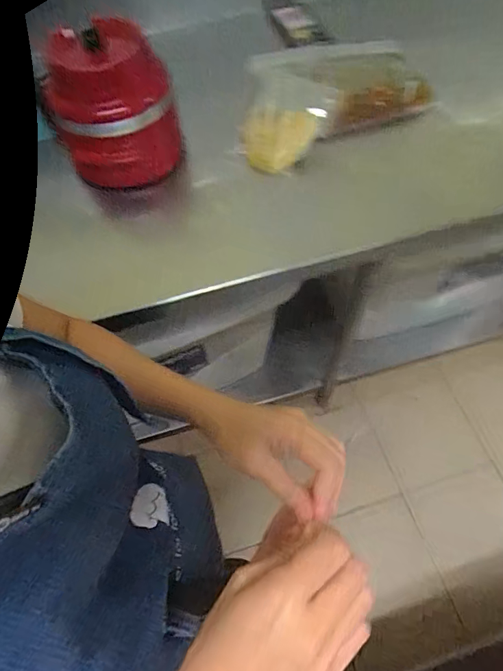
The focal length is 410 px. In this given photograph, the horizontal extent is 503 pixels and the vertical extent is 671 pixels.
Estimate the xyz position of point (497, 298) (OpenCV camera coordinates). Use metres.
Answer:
(0.775, -0.118, 1.291)

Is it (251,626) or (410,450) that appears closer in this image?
(251,626)

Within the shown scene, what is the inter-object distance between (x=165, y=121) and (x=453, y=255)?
0.607 m

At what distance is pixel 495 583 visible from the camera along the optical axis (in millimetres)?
1066

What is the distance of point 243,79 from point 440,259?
1.685 ft

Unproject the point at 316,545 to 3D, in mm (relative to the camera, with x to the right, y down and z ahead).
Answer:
(33, 106, 207)

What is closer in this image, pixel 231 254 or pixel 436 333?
pixel 231 254

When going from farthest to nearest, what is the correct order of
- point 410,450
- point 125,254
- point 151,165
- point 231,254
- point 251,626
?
point 410,450 > point 125,254 > point 231,254 > point 151,165 > point 251,626

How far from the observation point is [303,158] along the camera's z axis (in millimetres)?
606

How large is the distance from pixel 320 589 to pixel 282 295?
55.7 centimetres

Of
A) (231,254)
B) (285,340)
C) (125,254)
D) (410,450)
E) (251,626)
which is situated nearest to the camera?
(251,626)

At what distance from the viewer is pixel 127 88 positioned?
56.3cm

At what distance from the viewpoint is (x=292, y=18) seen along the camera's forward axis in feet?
2.652

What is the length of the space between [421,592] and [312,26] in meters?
1.356

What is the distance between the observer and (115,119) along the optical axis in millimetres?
549

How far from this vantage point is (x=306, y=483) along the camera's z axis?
0.258 metres

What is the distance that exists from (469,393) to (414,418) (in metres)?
0.209

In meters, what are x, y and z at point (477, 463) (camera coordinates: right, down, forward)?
(0.654, 0.370, 1.186)

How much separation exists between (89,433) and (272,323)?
0.820 metres

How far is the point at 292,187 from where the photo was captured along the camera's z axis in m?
0.632

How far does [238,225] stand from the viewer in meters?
0.707

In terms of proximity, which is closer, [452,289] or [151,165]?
[151,165]

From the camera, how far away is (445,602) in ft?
3.470
